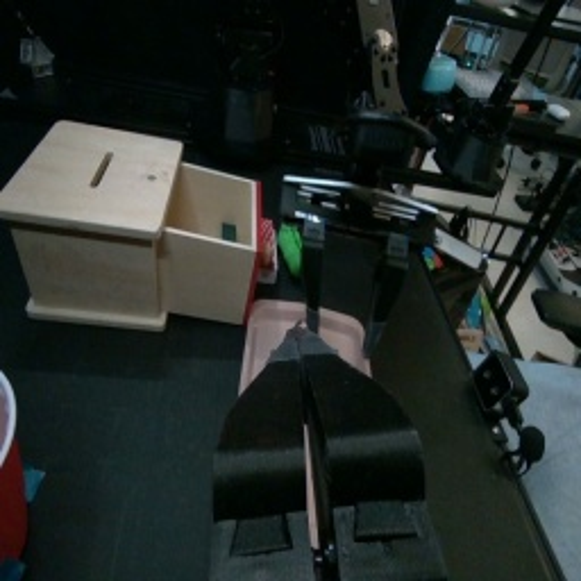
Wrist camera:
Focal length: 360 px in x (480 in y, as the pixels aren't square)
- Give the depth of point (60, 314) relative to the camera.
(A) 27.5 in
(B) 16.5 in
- B
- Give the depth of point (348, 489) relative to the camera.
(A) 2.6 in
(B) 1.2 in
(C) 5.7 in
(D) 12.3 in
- A
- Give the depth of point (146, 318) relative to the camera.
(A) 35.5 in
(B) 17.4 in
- B
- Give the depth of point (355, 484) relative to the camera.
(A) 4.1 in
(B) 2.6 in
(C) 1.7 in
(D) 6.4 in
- B
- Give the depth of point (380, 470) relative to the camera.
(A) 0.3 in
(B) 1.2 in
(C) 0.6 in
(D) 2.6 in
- D
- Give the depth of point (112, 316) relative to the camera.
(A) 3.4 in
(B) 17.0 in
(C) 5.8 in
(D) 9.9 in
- B
